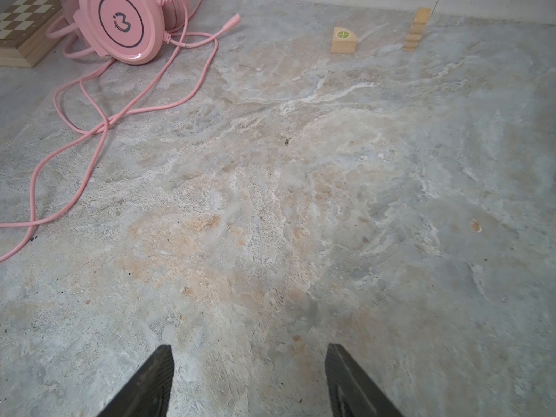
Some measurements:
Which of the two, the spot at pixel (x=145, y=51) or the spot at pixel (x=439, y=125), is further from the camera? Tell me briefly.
I'd go with the spot at pixel (x=145, y=51).
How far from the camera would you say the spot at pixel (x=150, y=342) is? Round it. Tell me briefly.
16 cm, roughly.
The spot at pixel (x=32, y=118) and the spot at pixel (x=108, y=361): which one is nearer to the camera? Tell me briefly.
The spot at pixel (x=108, y=361) is nearer.
